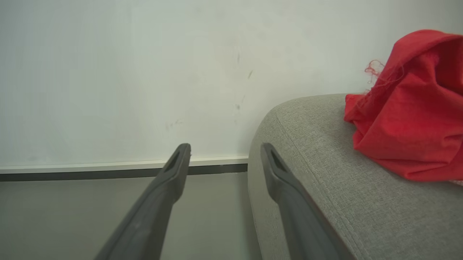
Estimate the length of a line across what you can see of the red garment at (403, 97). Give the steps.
Real size ~ 12.3 cm
Endpoints: (403, 37), (403, 177)
Size in the image = 177 - 37 = 140 px
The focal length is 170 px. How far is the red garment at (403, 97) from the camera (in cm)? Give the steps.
Depth = focal length * real size / size in the image = 170 * 12.3 / 140 = 14.9 cm
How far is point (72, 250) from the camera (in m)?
0.412
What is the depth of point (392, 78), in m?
0.142
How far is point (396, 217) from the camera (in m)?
0.132
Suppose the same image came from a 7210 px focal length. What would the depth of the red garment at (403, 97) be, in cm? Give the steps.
Depth = focal length * real size / size in the image = 7210 * 12.3 / 140 = 633.5 cm
